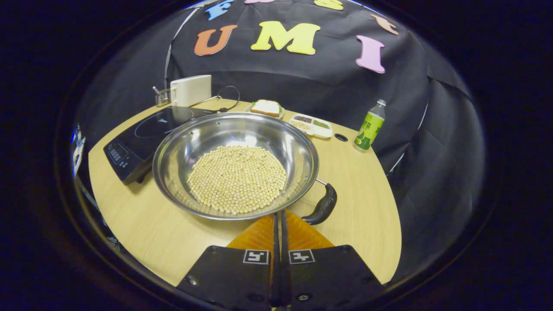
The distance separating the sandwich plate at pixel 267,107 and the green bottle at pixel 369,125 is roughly 39 centimetres.
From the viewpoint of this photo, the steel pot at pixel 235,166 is 25 centimetres away.
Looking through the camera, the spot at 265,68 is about 61 centimetres away.
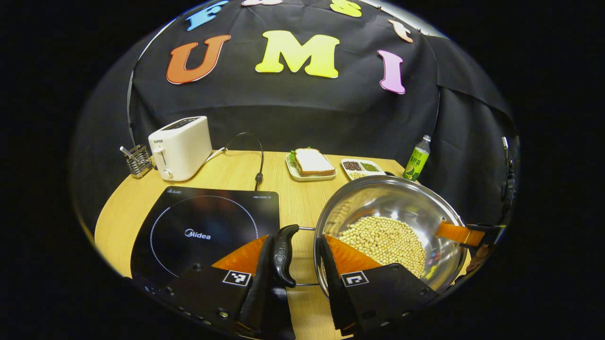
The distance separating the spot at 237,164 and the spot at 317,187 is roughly 25 centimetres.
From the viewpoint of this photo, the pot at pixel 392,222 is 22 centimetres away.
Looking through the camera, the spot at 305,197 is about 34 centimetres away.
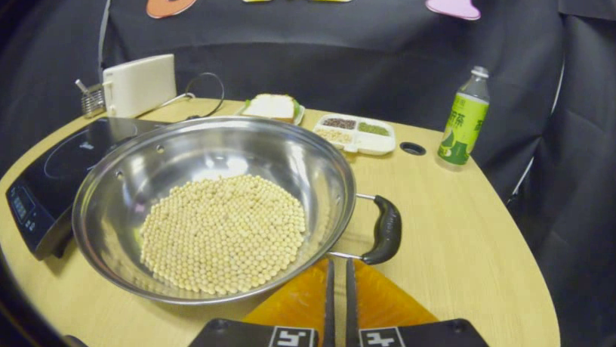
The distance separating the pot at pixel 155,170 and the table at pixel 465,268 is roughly 38 centimetres.
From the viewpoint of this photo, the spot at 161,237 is 20 centimetres away.
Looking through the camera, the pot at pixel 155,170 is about 26 centimetres away.
